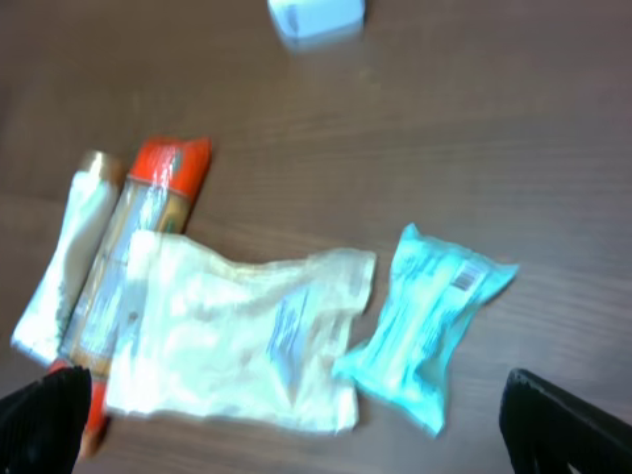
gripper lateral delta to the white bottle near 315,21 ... right by 2.0 centimetres
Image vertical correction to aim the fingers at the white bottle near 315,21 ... up
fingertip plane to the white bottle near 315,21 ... 40.9 centimetres
